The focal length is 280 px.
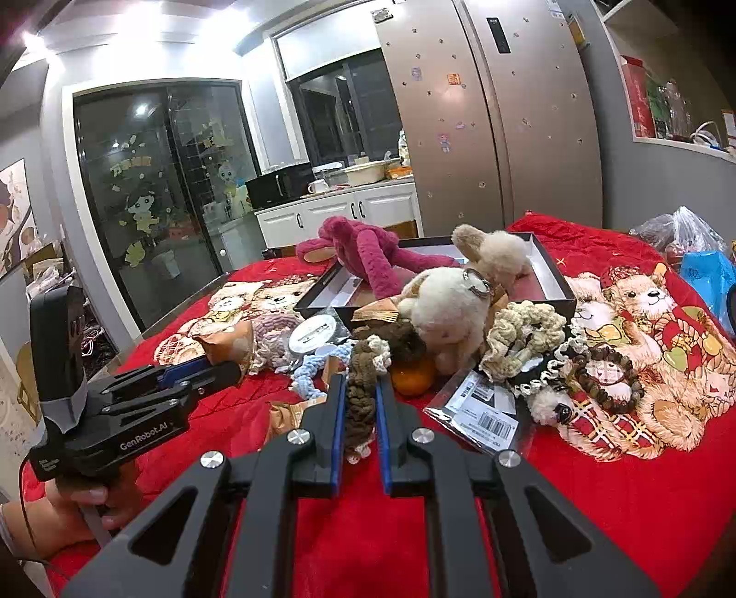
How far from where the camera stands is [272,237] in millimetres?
2140

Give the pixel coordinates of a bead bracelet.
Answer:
(606, 376)

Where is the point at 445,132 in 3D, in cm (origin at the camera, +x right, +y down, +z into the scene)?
(36.5, -74.6, 100.0)

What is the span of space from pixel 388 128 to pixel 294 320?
2.047 m

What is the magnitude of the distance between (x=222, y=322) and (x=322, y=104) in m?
2.237

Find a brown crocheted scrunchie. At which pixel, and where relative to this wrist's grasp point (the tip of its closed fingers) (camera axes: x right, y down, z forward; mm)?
(361, 391), offset (-1, -1, -14)

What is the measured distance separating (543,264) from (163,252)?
1953 millimetres

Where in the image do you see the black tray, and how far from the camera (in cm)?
(552, 280), 28.3 cm

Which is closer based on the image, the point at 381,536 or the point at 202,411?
the point at 381,536

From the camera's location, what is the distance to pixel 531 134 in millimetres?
847

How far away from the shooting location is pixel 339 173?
1902 mm

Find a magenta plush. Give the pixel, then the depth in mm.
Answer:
(363, 257), 318 mm

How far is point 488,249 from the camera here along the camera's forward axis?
11.30 inches

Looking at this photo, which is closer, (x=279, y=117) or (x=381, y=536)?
(x=381, y=536)

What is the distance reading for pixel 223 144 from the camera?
1851 mm

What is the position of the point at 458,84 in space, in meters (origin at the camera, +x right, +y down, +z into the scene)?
(0.412, -0.930, 0.851)

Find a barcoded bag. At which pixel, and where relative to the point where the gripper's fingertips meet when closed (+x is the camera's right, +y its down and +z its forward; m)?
(483, 409), offset (0.086, 0.035, 0.048)

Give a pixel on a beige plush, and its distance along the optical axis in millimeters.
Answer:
[497, 253], 279 millimeters

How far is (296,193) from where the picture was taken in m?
1.928

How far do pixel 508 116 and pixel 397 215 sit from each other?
959 millimetres

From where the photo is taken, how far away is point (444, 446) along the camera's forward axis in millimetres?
71

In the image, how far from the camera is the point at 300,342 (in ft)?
0.894

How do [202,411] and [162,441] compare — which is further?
[202,411]
